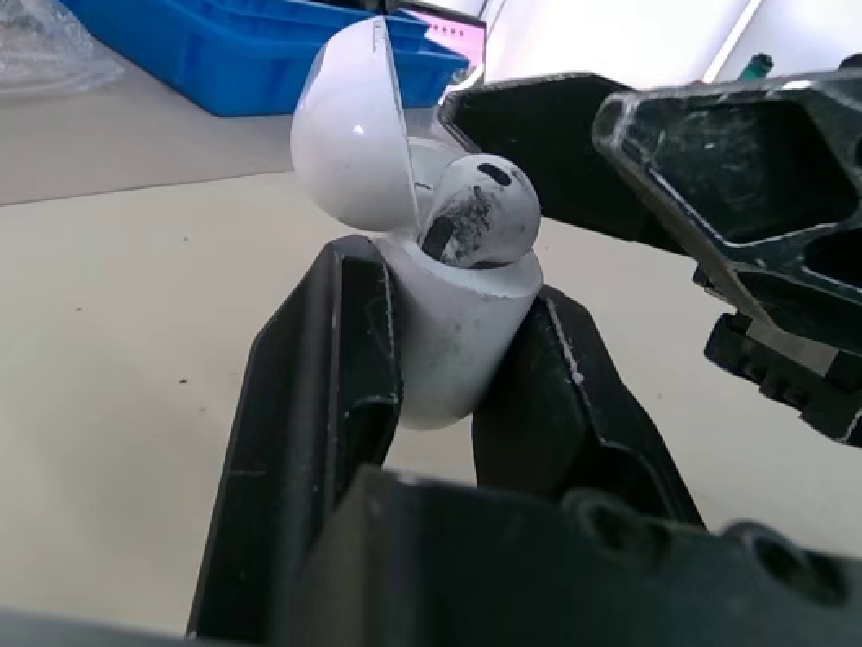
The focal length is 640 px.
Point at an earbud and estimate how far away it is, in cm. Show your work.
Location: (484, 214)
Edges: (467, 268), (504, 158)
Apparent size = √((504 - 467)² + (268 - 158)²) = 116 px
Physical size ≈ 1.4 cm
Depth = focal length × physical size / apparent size = 640 × 1.4 / 116 = 7.7 cm
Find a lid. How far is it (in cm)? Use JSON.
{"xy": [351, 157], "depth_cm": 7.0}
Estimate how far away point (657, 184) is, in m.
0.066
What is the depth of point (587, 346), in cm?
6.9
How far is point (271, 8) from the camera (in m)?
0.420
